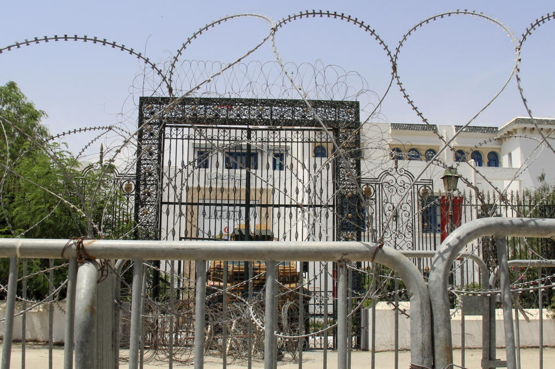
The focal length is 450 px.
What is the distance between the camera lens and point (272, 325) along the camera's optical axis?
2064 mm

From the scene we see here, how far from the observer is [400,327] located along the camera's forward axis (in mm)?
8617

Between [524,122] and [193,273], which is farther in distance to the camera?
[524,122]

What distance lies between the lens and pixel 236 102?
8859mm

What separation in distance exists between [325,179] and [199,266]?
10.0 meters

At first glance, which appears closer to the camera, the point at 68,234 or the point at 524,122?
the point at 68,234

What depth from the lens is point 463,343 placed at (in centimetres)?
278

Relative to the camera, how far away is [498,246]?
2229mm

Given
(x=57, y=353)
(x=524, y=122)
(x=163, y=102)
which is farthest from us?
(x=524, y=122)

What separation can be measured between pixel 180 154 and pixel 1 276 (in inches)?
371

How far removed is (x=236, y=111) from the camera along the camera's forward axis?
8.85 metres

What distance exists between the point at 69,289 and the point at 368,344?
761 cm

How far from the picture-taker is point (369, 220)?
2193mm

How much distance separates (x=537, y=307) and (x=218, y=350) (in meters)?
6.87

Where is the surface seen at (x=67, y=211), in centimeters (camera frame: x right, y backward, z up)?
(-378, -809, -49)

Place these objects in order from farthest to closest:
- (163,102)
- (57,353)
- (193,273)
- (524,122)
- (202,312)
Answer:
(524,122) → (193,273) → (163,102) → (57,353) → (202,312)

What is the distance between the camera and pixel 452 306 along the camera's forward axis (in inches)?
364

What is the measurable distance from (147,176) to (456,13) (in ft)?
23.5

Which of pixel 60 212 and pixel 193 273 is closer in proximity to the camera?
pixel 60 212

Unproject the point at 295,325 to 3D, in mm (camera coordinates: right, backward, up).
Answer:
(296, -7523, -2372)

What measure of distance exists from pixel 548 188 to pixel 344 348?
18988 mm

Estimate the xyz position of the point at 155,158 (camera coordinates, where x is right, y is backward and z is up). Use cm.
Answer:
(-243, -890, 51)

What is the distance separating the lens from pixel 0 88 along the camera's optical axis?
53.7 ft
